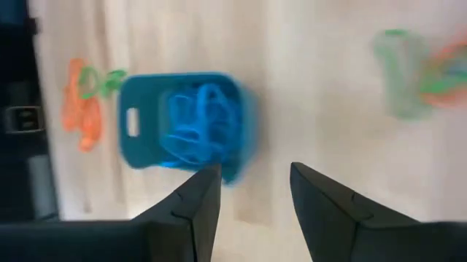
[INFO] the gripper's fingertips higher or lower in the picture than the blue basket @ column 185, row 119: Lower.
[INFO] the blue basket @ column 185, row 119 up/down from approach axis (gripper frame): 2 centimetres down.
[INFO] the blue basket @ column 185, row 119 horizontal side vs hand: Left.
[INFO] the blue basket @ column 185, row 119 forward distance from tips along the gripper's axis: 15 centimetres.
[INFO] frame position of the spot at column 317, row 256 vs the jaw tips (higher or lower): Lower.
